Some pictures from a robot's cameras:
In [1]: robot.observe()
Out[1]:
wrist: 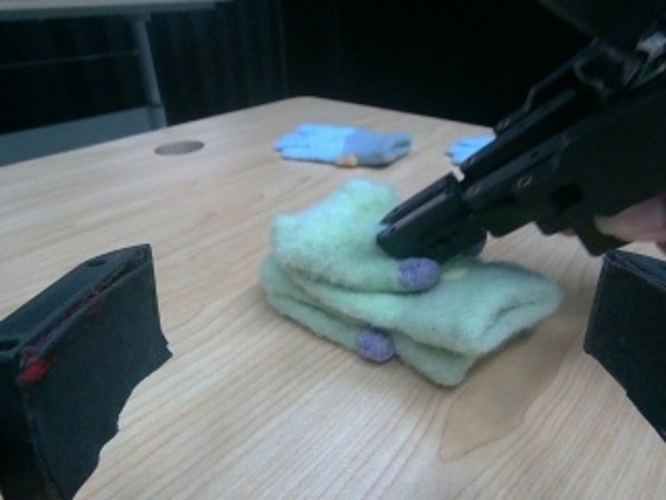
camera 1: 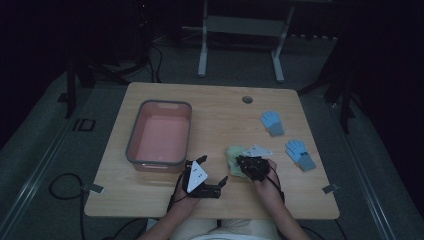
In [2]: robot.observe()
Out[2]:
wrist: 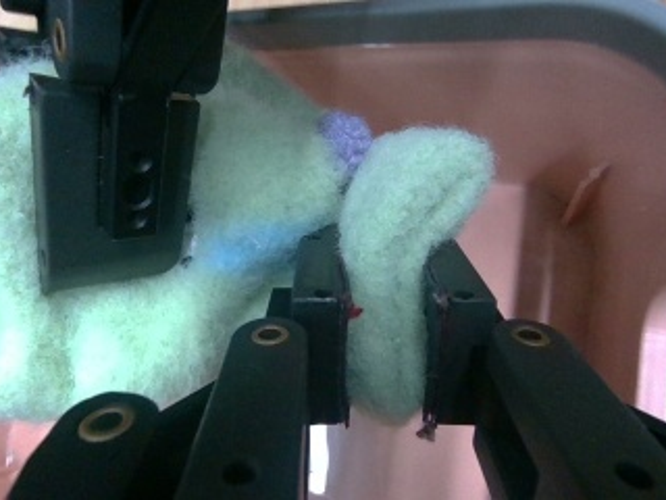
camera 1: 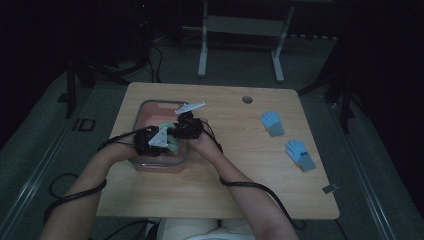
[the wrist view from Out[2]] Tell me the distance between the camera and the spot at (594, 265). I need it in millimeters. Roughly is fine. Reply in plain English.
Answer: The spot at (594, 265) sits 153 mm from the camera.
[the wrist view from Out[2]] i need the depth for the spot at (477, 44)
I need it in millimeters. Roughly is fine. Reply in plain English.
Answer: The depth of the spot at (477, 44) is 105 mm.
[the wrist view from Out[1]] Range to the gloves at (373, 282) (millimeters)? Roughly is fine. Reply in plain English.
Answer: Relative to the camera, the gloves at (373, 282) sit at a depth of 183 mm.
